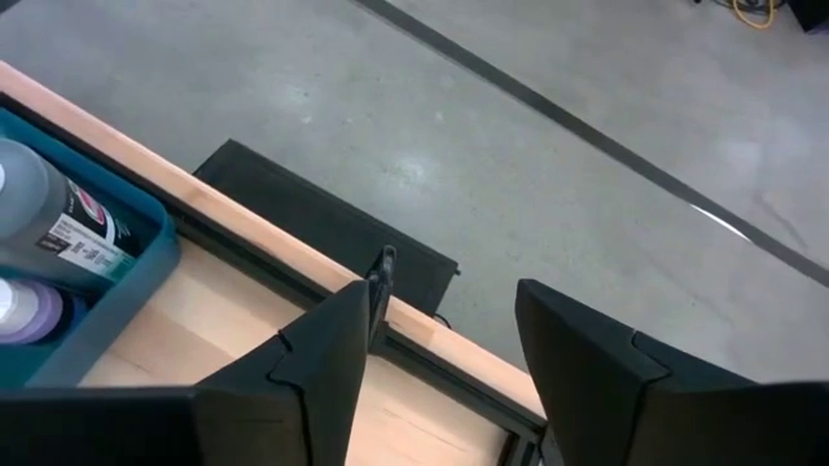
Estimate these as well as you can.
- Forward gap along the gripper's pointing direction between gripper tips and the tall grey plastic bottle? Round it.
- 0.09 m
- Left of the end effector or right of it, where's the tall grey plastic bottle?
- left
